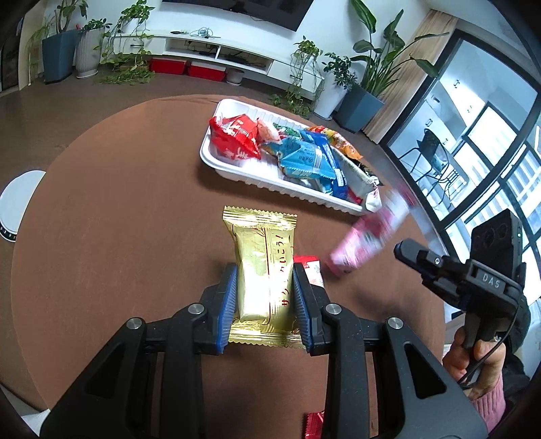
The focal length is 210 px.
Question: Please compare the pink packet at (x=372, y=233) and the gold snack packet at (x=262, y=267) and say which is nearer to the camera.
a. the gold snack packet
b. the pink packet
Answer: a

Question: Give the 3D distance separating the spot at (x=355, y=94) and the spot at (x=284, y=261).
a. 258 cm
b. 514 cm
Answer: a

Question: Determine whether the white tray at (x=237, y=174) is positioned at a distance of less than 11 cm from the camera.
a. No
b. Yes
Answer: a

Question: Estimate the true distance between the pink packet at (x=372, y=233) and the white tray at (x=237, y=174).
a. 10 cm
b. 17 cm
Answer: b

